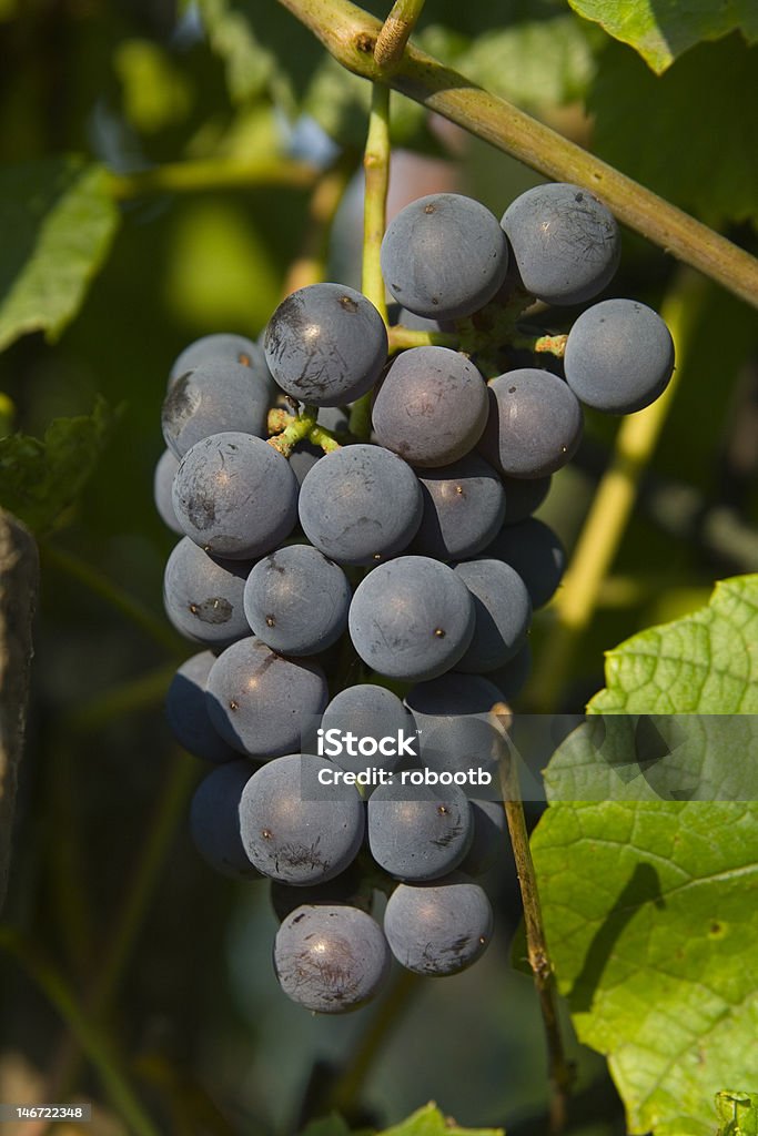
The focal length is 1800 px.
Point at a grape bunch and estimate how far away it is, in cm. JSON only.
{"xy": [382, 570], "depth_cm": 23.0}
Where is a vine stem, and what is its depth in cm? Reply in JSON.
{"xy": [612, 508], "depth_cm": 31.4}
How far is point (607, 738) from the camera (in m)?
0.25
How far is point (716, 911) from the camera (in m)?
0.25
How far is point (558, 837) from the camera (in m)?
0.25
